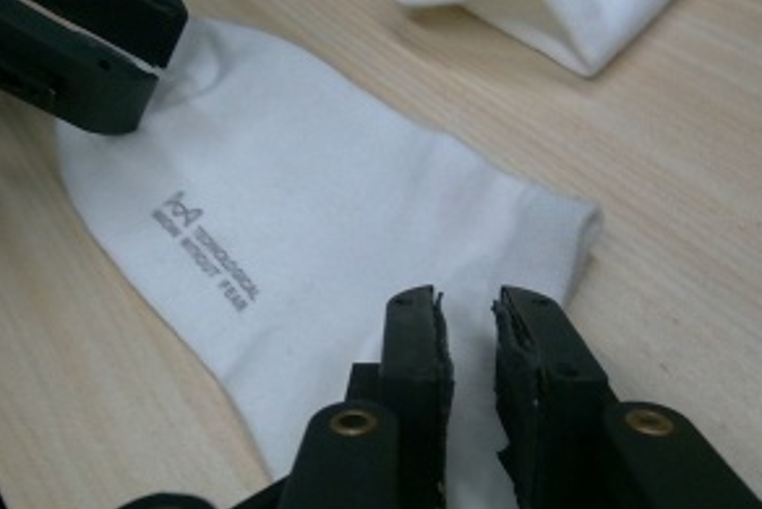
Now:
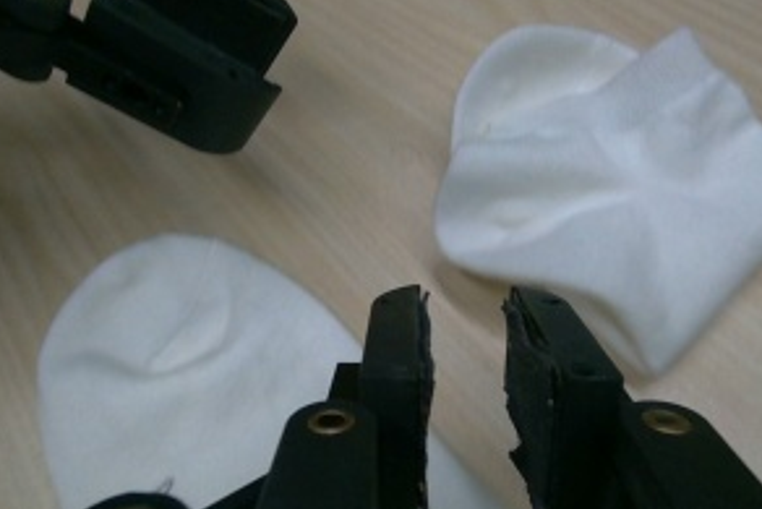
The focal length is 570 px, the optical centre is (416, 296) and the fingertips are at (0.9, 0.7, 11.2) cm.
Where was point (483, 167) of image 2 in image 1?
out of view
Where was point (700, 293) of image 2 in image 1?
out of view
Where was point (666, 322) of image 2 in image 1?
[600, 13]
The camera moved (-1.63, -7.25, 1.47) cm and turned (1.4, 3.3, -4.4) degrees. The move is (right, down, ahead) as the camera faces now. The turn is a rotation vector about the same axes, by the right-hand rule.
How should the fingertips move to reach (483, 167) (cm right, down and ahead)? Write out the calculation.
Same point in image 1: out of view, so can't triangulate
Depth by eye ≈ 14.9 cm
Right of the camera = (x - centre x) × depth / focal length = (483 - 416) × 14.9 / 570 = 1.8 cm
Down from the camera = (y - centre y) × depth / focal length = (167 - 296) × 14.9 / 570 = -3.4 cm
From the fingertips = (right, down, depth) - fingertips = (1.8, -3.4, 14.9) - (0.9, 0.7, 11.2) = (0.9, -4.1, 3.7) cm
Between the fingers? no
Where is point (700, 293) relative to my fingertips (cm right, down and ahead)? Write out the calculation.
Same point in image 1: out of view, so can't triangulate
Depth by eye ≈ 14.1 cm
Right of the camera = (x - centre x) × depth / focal length = (700 - 416) × 14.1 / 570 = 7.0 cm
Down from the camera = (y - centre y) × depth / focal length = (293 - 296) × 14.1 / 570 = -0.1 cm
From the fingertips = (right, down, depth) - fingertips = (7.0, -0.1, 14.1) - (0.9, 0.7, 11.2) = (6.1, -0.8, 2.9) cm
Between the fingers? no
